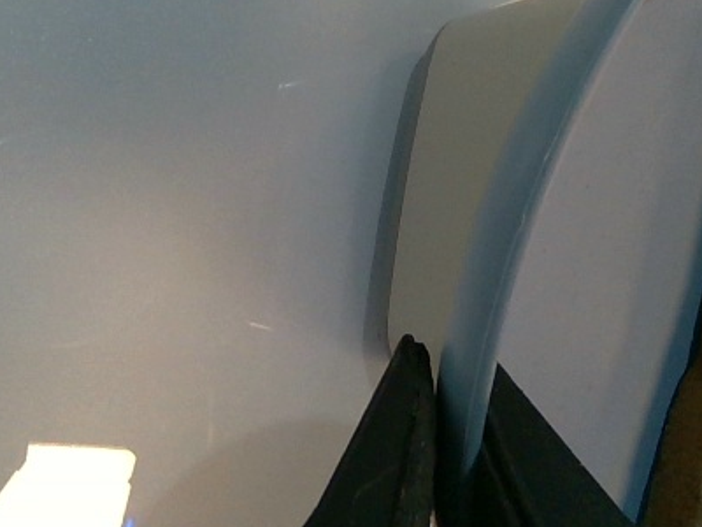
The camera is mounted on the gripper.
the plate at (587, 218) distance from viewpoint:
11.6 cm
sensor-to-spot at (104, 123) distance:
35.3 cm
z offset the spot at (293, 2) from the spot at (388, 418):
32.8 cm
